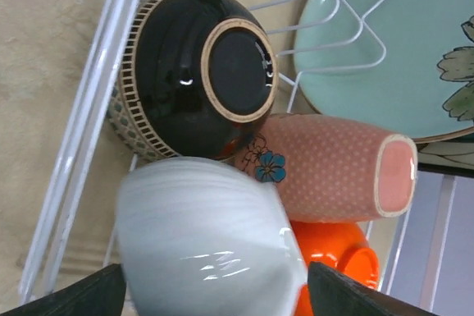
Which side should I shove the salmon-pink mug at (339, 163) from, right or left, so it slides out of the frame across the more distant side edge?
right
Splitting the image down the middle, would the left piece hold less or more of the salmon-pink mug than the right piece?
less
